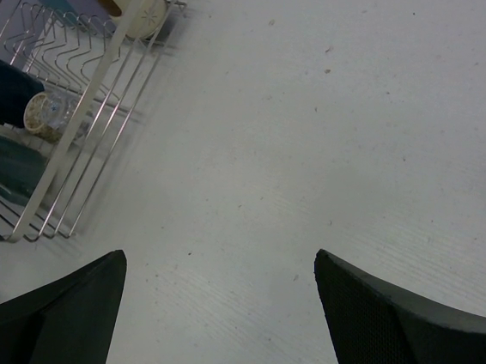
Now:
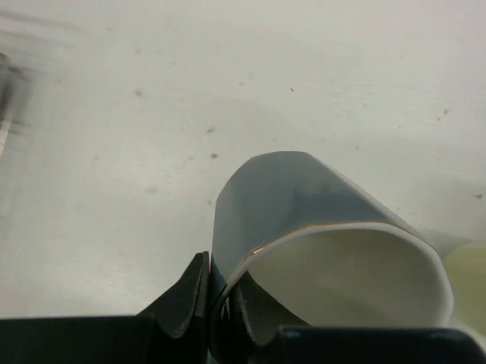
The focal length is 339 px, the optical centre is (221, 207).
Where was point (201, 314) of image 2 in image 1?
on the gripper
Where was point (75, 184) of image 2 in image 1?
[205, 92]
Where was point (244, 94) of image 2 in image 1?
[365, 19]
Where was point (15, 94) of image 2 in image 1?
[176, 27]
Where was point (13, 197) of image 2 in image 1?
[156, 101]
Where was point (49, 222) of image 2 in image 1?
[178, 121]
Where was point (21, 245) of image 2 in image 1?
[153, 137]
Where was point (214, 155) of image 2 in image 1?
[328, 70]
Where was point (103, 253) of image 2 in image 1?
[215, 147]
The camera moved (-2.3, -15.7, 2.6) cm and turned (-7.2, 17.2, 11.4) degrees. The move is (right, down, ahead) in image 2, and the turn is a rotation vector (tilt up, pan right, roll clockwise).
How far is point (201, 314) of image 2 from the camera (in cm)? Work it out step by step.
In image 1: it moves with the camera, so can't triangulate
Depth ≈ 7.9 cm
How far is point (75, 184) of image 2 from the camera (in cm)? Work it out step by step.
In image 1: (205, 92)
Lens distortion: small
Corrected for the turn = (205, 92) rotated by (7.2, -17.2, -11.4) degrees = (64, 48)
Shift in y = 48 − 184 = -136 px
Pixels from centre = 48 − 207 = -159 px
Depth = (focal length × move down − pixels from centre × move ahead) / shift = (339 × (-15.7) − (-159) × 2.6) / (-136) = (-5322.3 − (-413.4)) / (-136) = -4908.9 / (-136) = 36.1 cm
